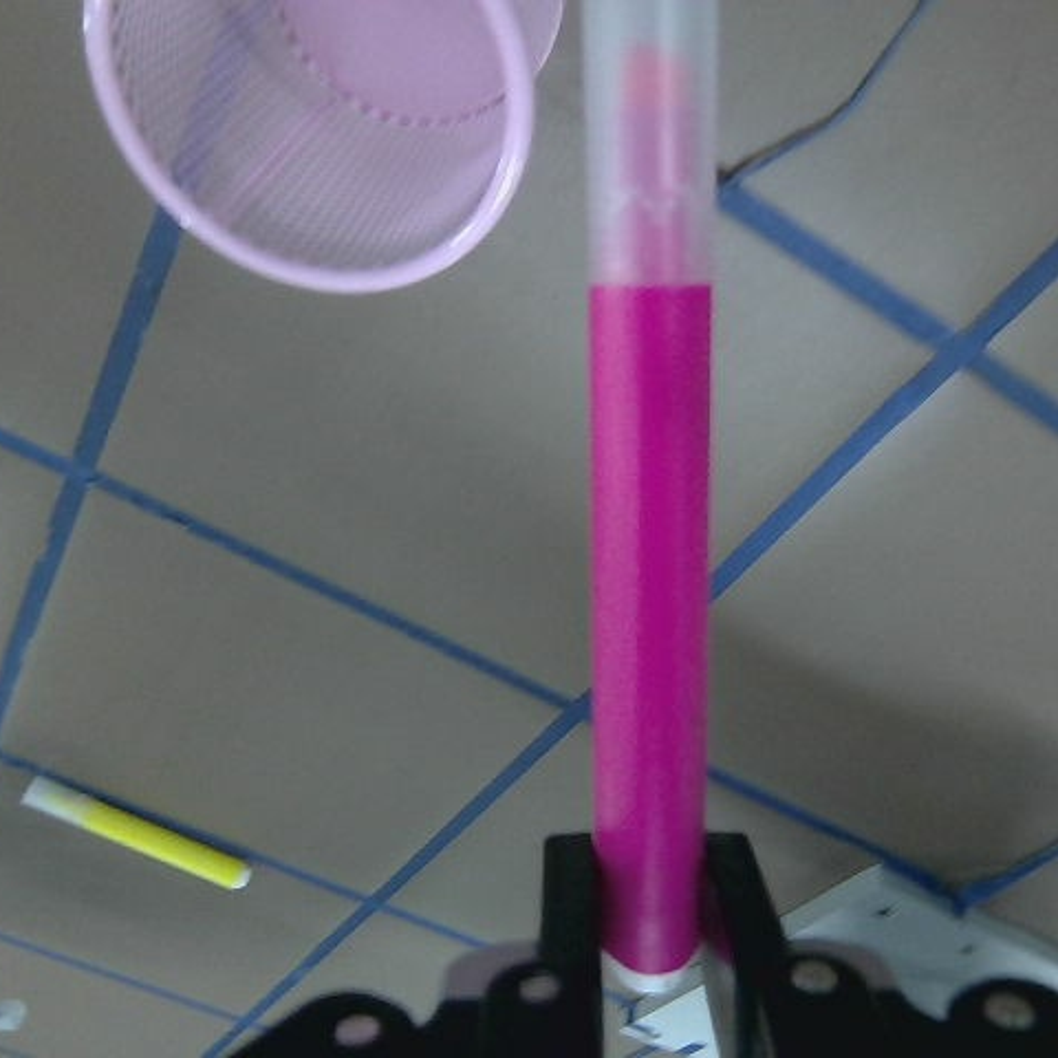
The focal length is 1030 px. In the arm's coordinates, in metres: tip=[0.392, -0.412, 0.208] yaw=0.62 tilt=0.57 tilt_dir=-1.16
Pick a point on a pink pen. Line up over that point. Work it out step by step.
Pink pen: pixel (651, 49)
Spot straight below the gripper: (646, 898)
Gap right in the picture ≈ -0.004 m
Gap up in the picture ≈ 0.116 m
Picture right, in the arm's axes = (cos(yaw), sin(yaw)) = (cos(0.62), sin(0.62)) = (0.814, 0.581)
Picture up, in the arm's axes = (-sin(yaw), cos(yaw)) = (-0.581, 0.814)
Move = gap right * picture right + gap up * picture up = -0.004 * (0.814, 0.581) + 0.116 * (-0.581, 0.814) = (-0.071, 0.092) m
Target = tip + move = (0.392, -0.412) + (-0.071, 0.092) = (0.321, -0.320) m
Length of the move = sqrt((-0.071)^2 + 0.092^2) = 0.116 m
Lined up before the move (within 0.02 m)? 0.116 >= 0.02, so no
